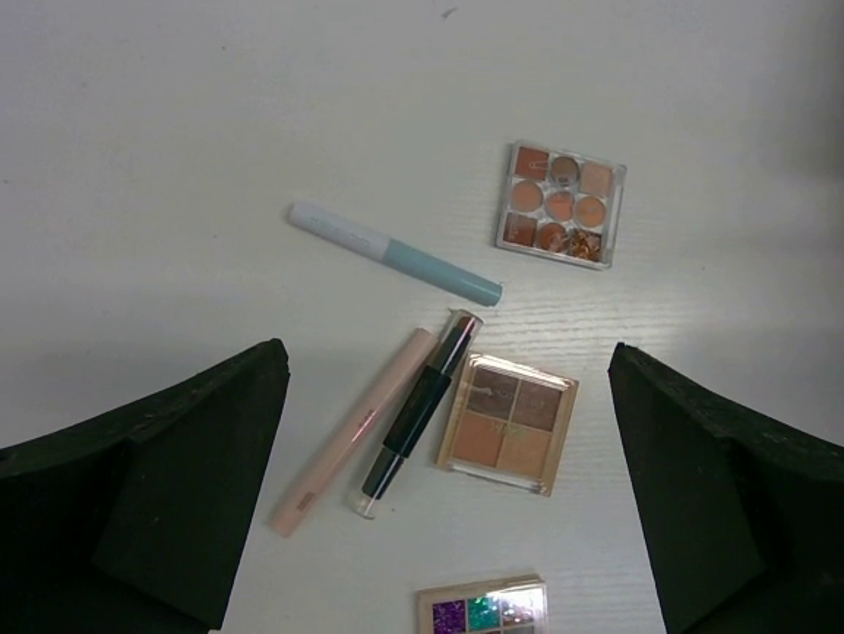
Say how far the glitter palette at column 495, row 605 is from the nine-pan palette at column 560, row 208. The distance separating the glitter palette at column 495, row 605 and the nine-pan palette at column 560, row 208 is roughly 0.228m.
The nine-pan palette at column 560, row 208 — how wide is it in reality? From the image, the width of the nine-pan palette at column 560, row 208 is estimated at 0.071m.
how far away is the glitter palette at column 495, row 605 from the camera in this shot Measured from the camera, the glitter palette at column 495, row 605 is 0.316m away.
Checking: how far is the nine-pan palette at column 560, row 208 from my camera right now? Relative to the camera, the nine-pan palette at column 560, row 208 sits at a depth of 0.342m.
